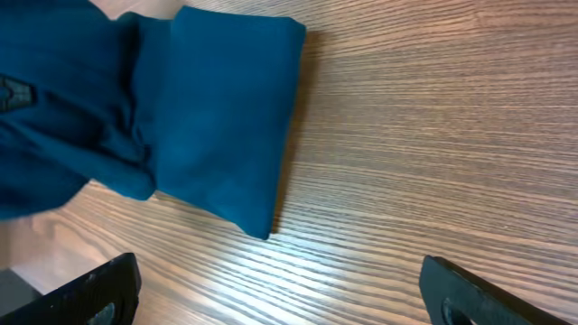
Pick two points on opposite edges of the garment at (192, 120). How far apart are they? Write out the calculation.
Real size ≈ 20.1 cm
Edges: (23, 107), (287, 128)
Size in pixels = sqrt((287 - 23)^2 + (128 - 107)^2) = 265 px
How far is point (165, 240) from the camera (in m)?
0.36
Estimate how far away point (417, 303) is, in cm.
20.5
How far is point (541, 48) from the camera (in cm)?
16.0
